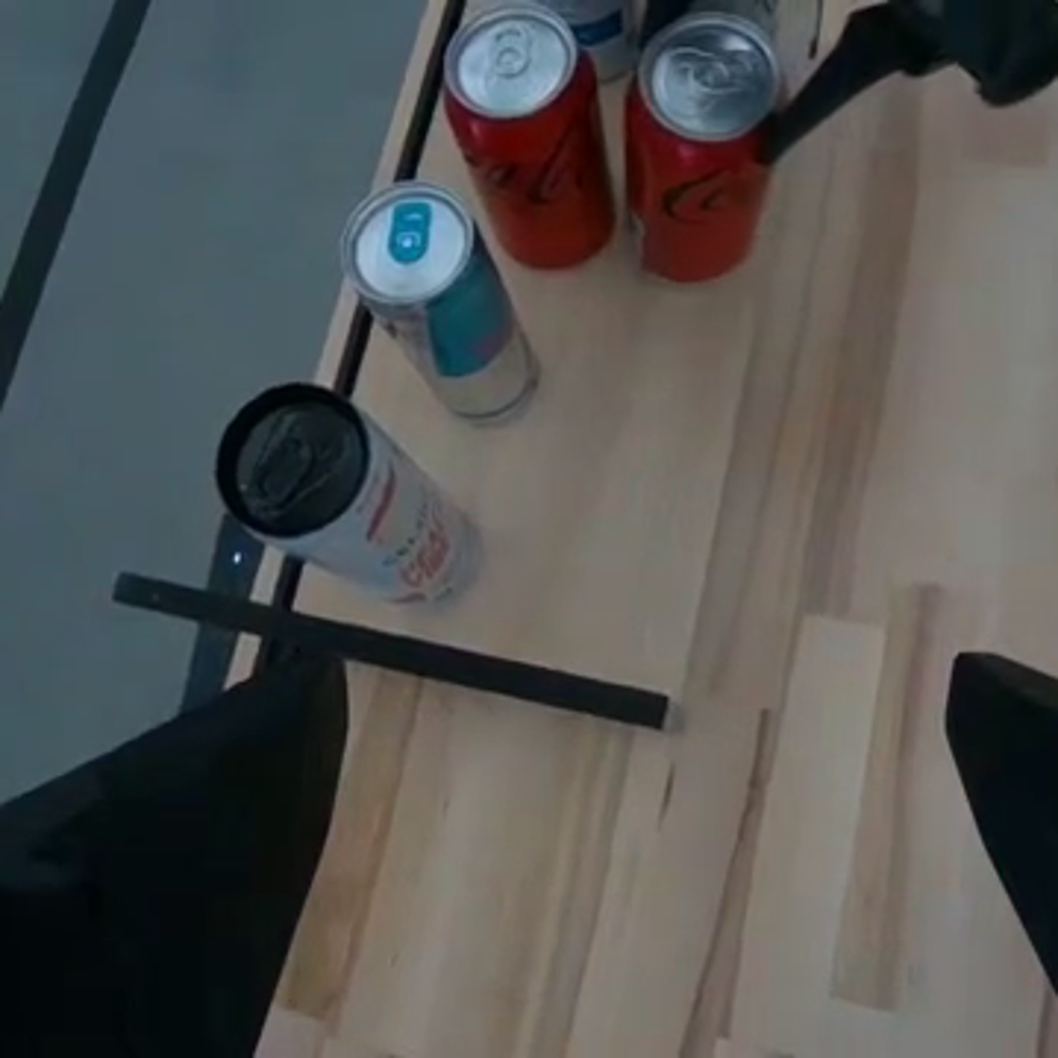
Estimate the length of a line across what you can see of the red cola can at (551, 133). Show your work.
Physical span ~ 6.1 cm
Endpoints: (462, 146), (601, 127)
Apparent span = sqrt((601 - 462)**2 + (146 - 127)**2) = 140 px
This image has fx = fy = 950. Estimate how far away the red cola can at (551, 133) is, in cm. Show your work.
Distance = focal length * physical span / apparent span = 950 * 6.1 / 140 = 41.4 cm
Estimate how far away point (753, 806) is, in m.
0.46
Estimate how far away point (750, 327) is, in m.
0.47
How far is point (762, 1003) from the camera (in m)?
0.44
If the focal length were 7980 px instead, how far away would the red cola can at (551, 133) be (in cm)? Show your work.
Distance = focal length * physical span / apparent span = 7980 * 6.1 / 140 = 347.7 cm
